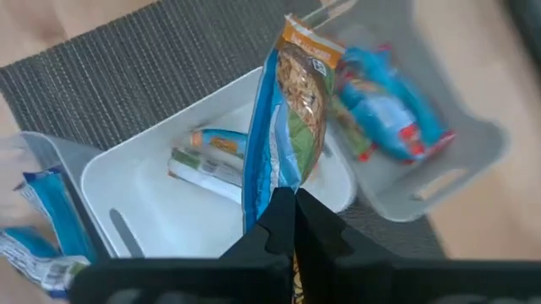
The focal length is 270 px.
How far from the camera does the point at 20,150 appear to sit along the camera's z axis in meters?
0.296

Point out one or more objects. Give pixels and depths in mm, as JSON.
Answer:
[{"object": "blue-and-green shiny-wrapped granola bar", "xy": [286, 127], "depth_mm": 116}]

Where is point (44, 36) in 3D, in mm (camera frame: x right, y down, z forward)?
(-247, -125, 299)

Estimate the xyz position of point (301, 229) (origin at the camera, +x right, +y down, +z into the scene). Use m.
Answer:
(0.010, 0.024, 0.083)

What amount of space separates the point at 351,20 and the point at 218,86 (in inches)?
6.55

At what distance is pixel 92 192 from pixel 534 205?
0.466 metres

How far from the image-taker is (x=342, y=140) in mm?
304

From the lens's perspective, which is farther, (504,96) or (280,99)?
(504,96)

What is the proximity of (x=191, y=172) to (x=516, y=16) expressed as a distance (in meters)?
0.416

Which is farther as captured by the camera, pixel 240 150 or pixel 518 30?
pixel 518 30

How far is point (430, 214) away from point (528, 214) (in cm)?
11.9

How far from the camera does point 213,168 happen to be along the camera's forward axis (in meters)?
0.280

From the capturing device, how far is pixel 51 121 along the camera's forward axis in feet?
0.973

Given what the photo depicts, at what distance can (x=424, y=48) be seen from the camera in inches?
10.96

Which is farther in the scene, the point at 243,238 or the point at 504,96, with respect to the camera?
the point at 504,96

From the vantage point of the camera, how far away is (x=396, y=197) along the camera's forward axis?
11.28 inches

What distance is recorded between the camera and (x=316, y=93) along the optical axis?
116 mm

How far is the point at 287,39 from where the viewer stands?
0.405 feet
